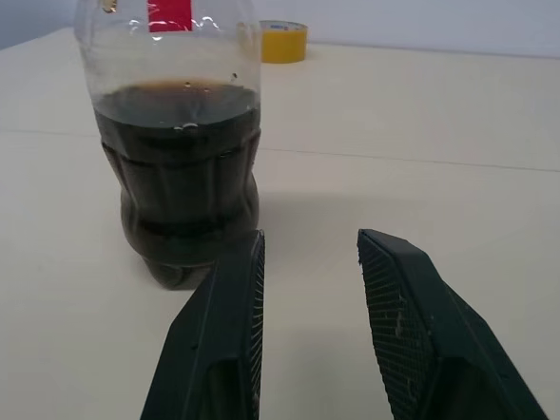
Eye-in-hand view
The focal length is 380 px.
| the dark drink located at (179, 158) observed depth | 0.126m |
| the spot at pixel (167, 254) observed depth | 0.152m |
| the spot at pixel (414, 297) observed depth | 0.067m |
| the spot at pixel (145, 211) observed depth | 0.146m |
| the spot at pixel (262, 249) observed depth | 0.105m |
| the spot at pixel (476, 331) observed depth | 0.063m |
